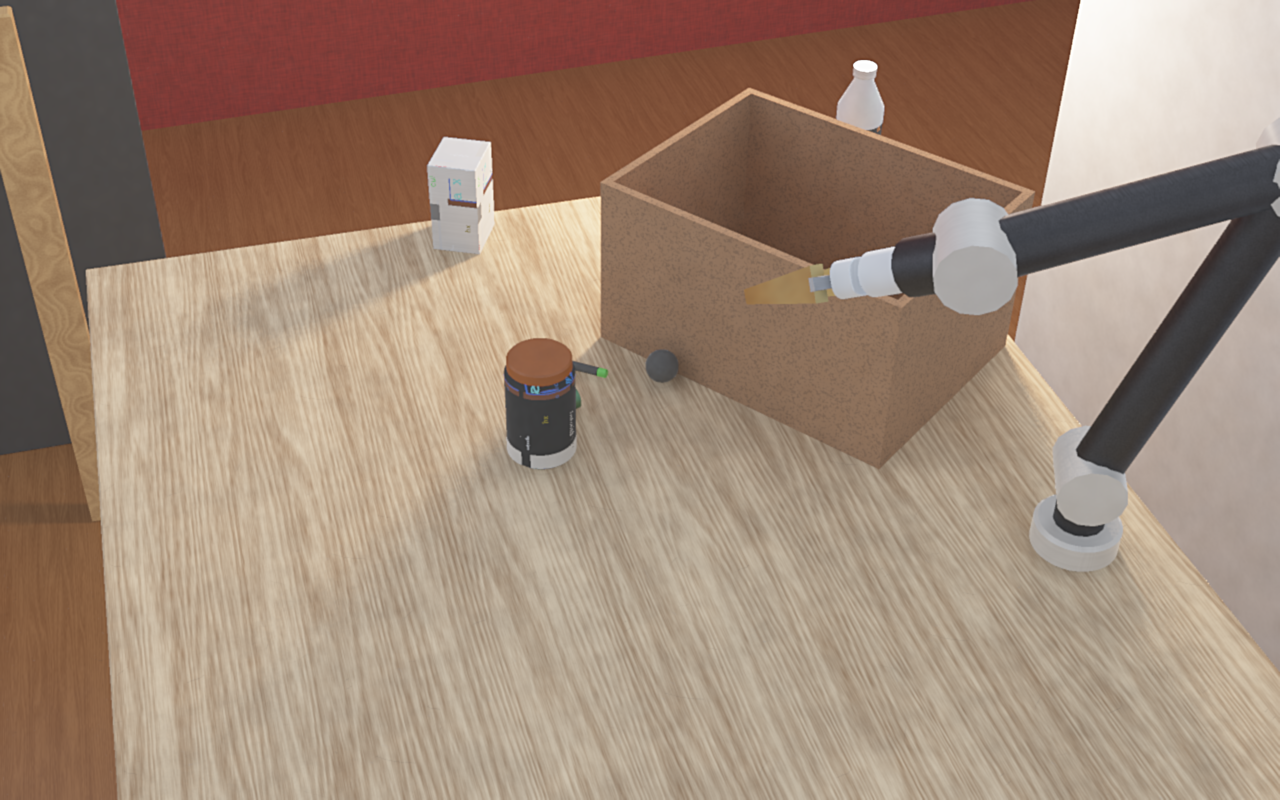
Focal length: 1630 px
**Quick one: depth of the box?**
2.10 metres

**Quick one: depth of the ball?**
1.91 metres

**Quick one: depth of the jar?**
1.75 metres

